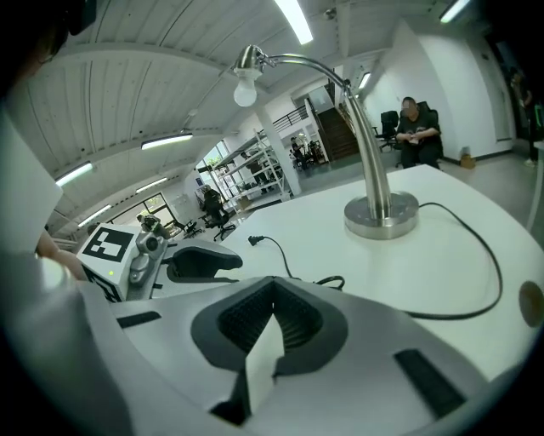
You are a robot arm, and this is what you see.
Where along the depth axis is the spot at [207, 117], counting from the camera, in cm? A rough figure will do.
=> 259
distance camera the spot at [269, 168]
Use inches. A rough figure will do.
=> 119
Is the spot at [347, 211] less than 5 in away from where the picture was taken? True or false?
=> False
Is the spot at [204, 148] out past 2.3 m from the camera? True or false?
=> True
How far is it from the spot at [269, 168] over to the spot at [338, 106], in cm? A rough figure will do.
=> 438
